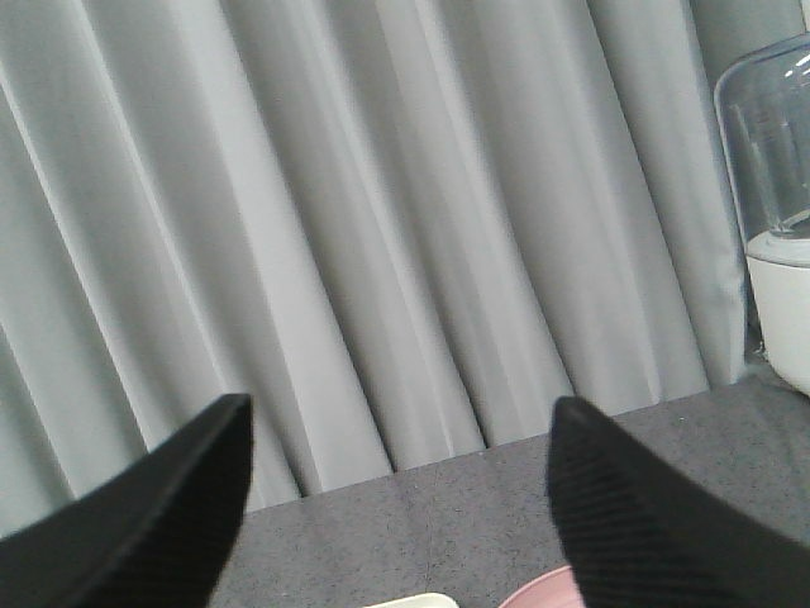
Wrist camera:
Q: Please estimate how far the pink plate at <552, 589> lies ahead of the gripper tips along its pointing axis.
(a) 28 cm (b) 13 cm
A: (a) 28 cm
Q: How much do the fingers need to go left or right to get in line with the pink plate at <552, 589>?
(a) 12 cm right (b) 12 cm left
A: (a) 12 cm right
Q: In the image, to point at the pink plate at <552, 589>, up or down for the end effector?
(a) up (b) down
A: (b) down
